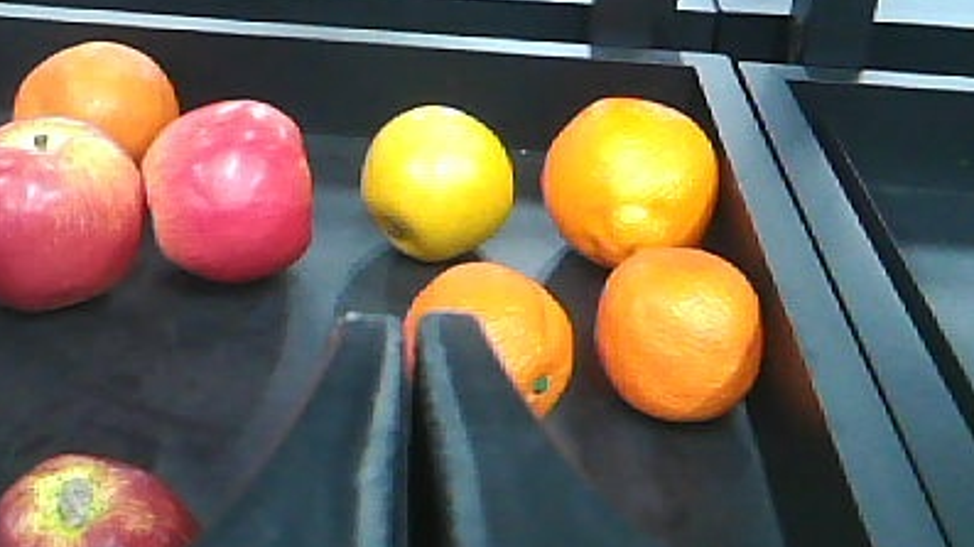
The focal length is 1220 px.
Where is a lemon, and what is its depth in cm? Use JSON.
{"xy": [437, 182], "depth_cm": 63.3}
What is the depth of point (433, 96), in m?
0.800
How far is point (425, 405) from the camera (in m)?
0.099
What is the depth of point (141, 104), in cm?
69.0
